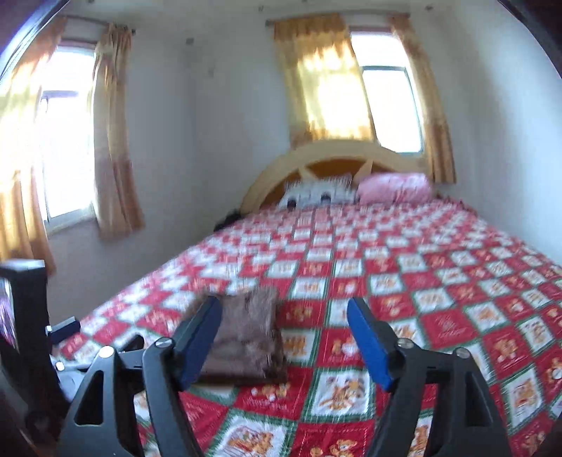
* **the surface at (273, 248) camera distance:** 82 centimeters.
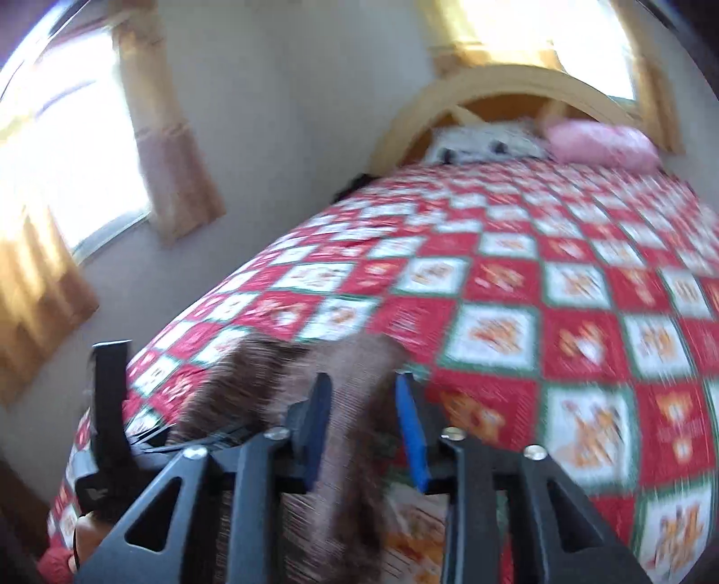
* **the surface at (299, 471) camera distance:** 7 centimeters.
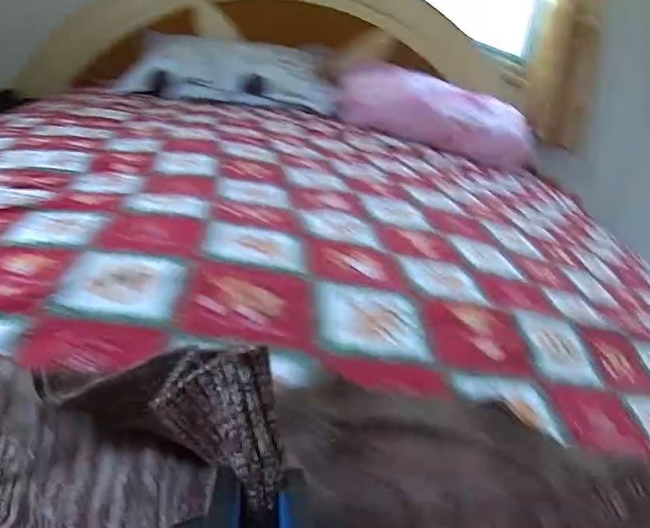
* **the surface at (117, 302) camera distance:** 30 centimeters.
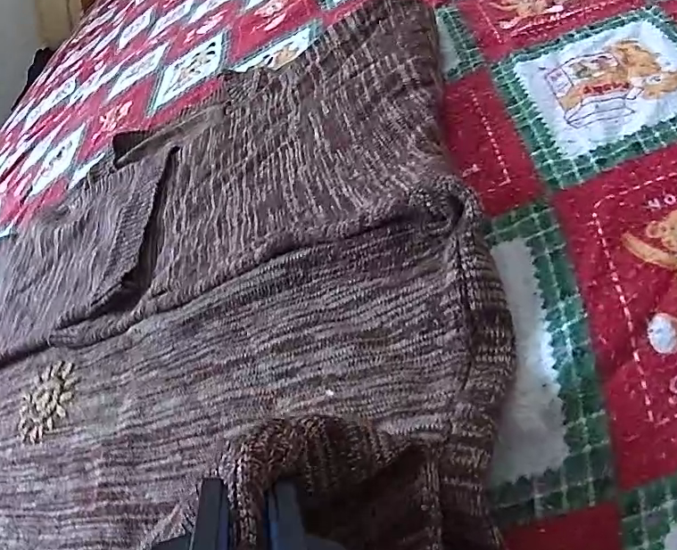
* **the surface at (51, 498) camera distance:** 22 centimeters.
